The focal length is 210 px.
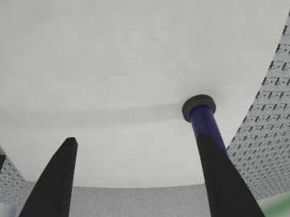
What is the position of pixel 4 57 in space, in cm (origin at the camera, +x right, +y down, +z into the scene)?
(-31.7, -11.0, 38.2)

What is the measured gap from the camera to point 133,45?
397 millimetres

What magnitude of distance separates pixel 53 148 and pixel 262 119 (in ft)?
6.82

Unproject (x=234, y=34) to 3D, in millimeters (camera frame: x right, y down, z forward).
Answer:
(193, -153, 392)

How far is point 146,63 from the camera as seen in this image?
1.409 feet

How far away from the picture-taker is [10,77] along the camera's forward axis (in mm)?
422

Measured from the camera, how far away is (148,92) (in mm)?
488

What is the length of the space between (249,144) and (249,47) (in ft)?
7.39

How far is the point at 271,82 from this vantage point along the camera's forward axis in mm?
1639

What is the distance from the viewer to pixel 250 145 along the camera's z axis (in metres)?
2.34

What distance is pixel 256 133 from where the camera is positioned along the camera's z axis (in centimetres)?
216.9

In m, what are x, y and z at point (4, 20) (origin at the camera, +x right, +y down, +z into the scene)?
(-0.283, -0.173, 0.322)

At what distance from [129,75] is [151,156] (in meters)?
0.34

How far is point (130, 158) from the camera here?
687mm

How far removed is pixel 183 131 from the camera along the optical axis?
604 mm
